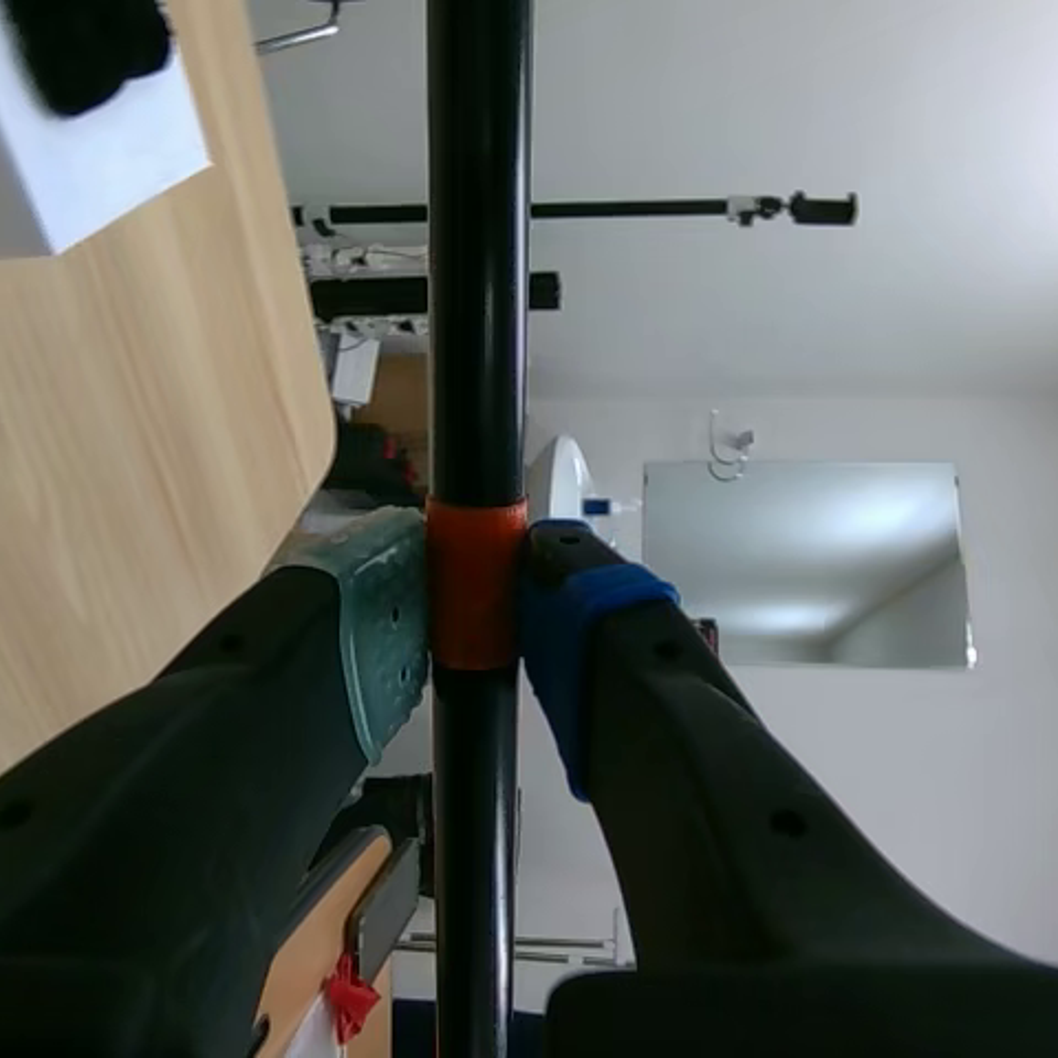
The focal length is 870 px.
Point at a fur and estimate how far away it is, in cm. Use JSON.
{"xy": [93, 42], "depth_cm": 25.6}
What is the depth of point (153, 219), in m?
0.439
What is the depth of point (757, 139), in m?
1.642
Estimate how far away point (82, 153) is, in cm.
26.5
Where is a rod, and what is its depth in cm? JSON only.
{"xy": [481, 331], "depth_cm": 10.3}
